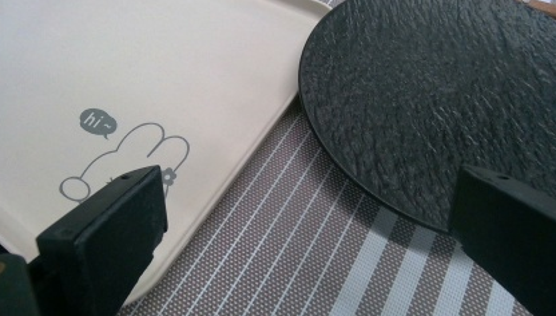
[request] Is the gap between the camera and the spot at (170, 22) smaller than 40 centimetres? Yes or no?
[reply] yes
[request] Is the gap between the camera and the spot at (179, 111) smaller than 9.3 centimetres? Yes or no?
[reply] no
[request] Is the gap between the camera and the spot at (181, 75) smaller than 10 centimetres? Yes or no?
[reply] no
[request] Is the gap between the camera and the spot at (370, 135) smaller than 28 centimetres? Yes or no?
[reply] yes
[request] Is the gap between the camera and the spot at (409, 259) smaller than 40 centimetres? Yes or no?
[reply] yes
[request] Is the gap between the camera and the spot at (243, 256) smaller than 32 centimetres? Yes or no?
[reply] yes
